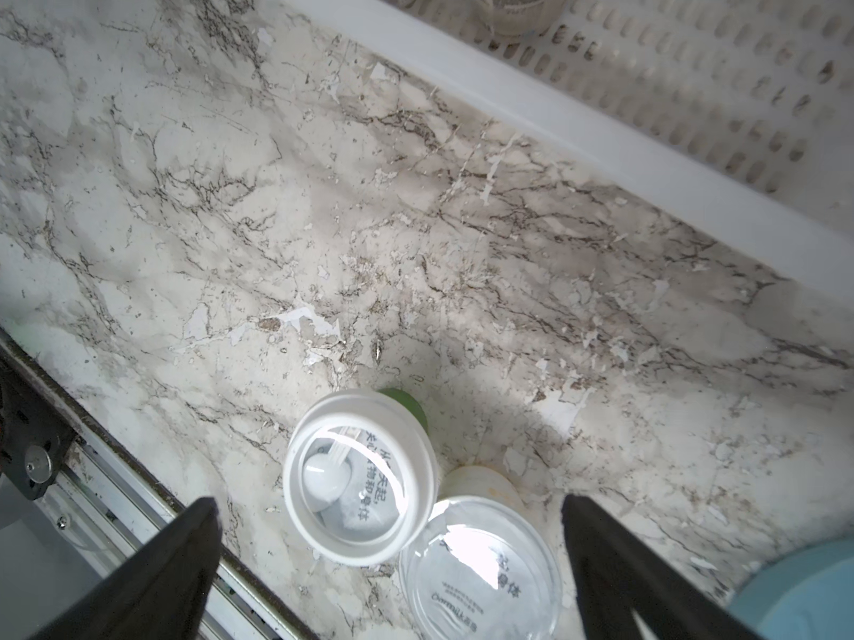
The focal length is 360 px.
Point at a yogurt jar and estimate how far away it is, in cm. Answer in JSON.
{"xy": [360, 463], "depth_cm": 15.6}
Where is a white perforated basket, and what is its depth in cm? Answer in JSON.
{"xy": [727, 105], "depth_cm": 17.6}
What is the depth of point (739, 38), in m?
0.173
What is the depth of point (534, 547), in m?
0.153
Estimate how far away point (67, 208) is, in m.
0.299
